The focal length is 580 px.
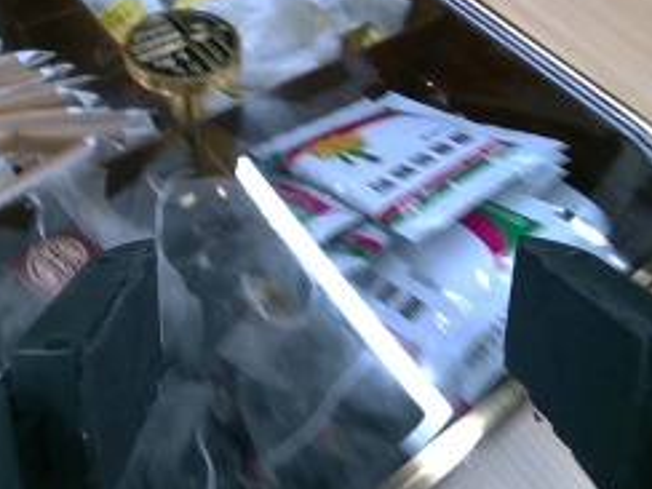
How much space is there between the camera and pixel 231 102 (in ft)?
0.636

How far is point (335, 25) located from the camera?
0.764 ft

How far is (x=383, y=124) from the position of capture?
21.7 centimetres

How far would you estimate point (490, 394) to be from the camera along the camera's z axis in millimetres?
141

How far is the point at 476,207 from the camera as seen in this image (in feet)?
0.628

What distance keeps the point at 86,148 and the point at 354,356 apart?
102 millimetres

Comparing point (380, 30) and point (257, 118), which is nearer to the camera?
point (257, 118)

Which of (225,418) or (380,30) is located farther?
(380,30)

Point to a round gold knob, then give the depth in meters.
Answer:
(183, 44), 0.159 meters

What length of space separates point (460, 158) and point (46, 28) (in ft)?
0.621

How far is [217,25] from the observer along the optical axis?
6.51 inches

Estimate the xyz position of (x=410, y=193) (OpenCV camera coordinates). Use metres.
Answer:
(0.027, -0.016, 0.188)

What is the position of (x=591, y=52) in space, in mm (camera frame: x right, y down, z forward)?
(147, -107, 330)

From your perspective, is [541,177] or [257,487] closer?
[257,487]

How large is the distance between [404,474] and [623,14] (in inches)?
13.17

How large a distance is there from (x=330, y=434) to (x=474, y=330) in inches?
2.09

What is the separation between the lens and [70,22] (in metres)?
0.231

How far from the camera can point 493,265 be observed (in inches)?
6.91
